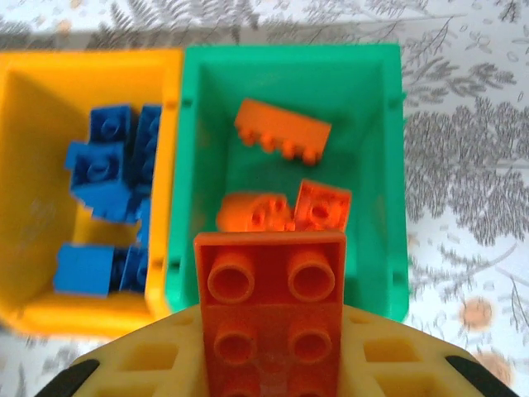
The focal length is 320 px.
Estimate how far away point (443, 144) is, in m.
0.238
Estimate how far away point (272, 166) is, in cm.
24.6
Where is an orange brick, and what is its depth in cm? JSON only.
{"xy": [270, 285], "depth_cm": 6.7}
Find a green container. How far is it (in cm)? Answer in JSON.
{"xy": [344, 86], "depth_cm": 19.9}
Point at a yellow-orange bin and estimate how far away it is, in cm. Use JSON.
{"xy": [50, 91], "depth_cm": 22.0}
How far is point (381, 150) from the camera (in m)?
0.171
